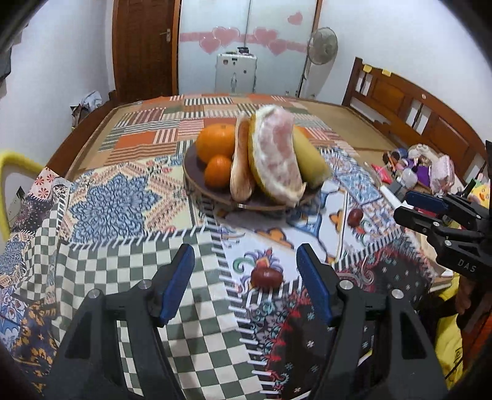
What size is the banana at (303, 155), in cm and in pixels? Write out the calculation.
Physical size ≈ 6.2 cm
Endpoints: (292, 138), (322, 183)
Apparent size = √((322 - 292)² + (183 - 138)²) = 54 px
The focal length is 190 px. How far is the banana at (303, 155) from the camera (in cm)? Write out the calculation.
Depth = focal length · physical size / apparent size = 190 · 6.2 / 54 = 21.8 cm
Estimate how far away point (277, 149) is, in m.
0.19
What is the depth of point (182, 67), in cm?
152.8
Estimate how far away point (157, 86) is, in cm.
201.5
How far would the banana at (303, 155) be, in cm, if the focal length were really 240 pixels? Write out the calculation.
Depth = focal length · physical size / apparent size = 240 · 6.2 / 54 = 27.6 cm
